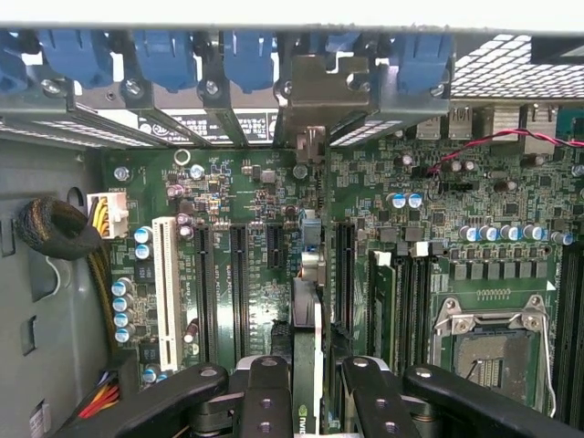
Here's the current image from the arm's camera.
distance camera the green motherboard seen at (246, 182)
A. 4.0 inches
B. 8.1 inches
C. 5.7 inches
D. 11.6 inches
B
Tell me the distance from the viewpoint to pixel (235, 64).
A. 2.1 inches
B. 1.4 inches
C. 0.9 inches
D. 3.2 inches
D
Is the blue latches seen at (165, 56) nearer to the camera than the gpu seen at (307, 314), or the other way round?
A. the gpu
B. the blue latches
B
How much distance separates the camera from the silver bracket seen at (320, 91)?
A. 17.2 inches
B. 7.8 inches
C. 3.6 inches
C
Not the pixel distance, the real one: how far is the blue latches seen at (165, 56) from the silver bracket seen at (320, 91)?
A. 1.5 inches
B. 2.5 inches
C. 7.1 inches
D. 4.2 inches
A
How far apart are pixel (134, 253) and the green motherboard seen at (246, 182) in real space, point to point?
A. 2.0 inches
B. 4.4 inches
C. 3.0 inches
C
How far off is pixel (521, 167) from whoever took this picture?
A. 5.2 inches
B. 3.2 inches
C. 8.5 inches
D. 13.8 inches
C
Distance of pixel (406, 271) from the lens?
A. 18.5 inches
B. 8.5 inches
B
